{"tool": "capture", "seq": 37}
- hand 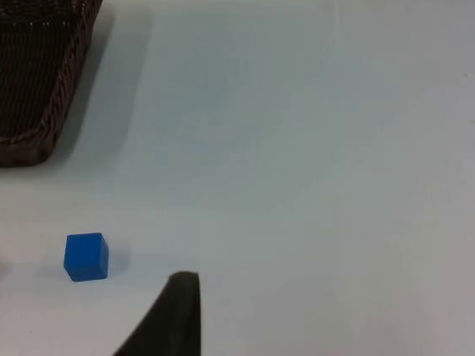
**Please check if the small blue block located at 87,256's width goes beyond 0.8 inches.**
yes

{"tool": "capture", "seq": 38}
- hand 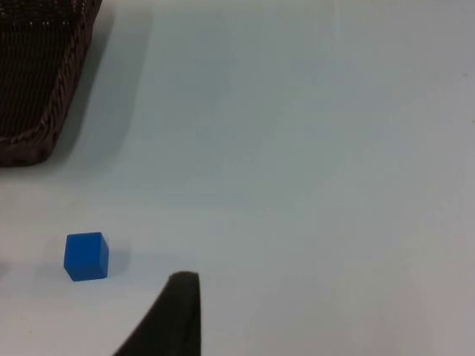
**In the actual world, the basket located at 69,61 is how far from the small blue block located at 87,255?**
9 inches

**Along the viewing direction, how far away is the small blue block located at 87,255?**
16 inches

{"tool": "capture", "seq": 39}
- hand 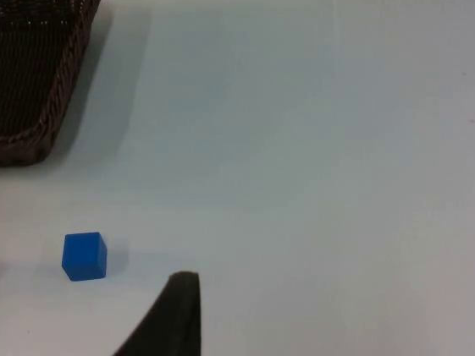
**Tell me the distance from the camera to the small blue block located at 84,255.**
16 inches

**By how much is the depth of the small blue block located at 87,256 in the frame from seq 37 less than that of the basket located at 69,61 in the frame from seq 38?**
5 inches

